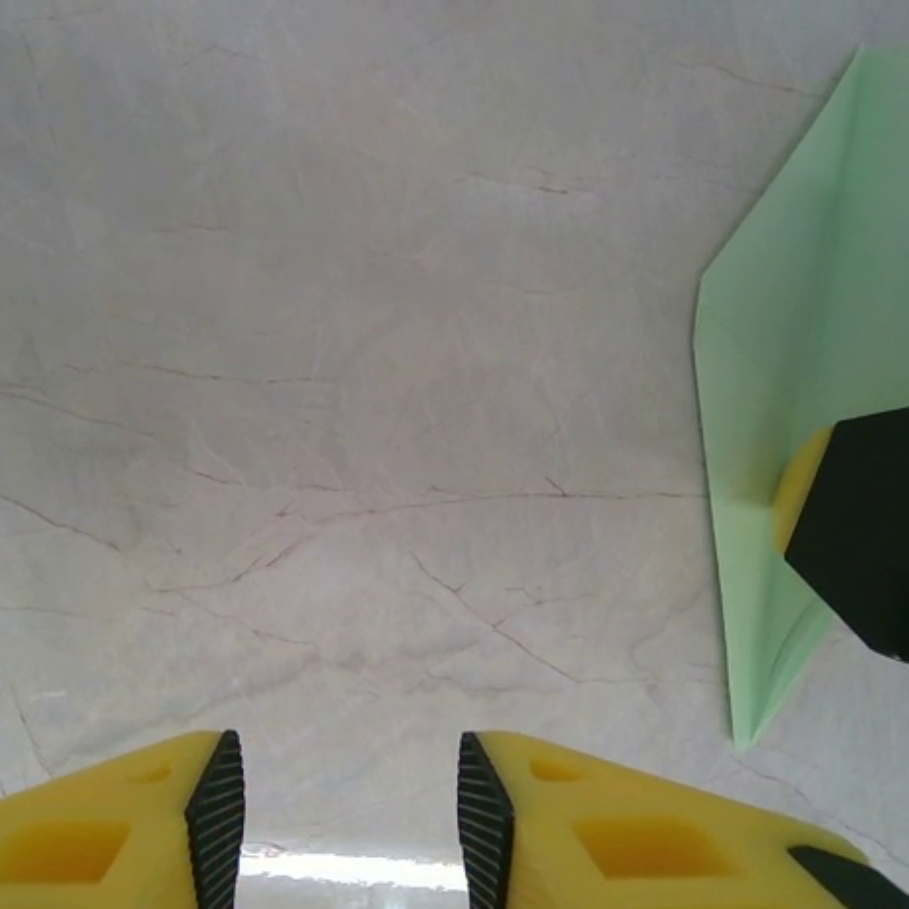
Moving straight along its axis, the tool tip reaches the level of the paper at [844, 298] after 6.4 inches.
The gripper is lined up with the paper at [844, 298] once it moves 5.9 inches to the right and 0.8 inches up.
